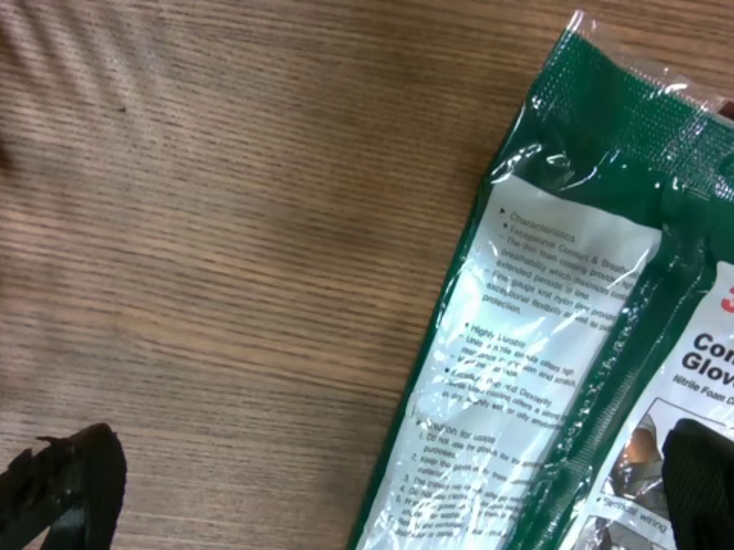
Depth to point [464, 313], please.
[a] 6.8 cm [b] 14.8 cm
[b]
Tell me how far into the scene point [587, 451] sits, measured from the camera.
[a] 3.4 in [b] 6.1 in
[b]
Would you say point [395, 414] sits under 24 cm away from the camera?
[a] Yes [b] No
[a]
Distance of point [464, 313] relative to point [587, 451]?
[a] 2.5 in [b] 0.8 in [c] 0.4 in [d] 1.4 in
[a]
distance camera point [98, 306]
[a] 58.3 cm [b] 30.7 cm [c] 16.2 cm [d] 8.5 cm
[c]
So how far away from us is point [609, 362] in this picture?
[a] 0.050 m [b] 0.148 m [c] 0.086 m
[b]
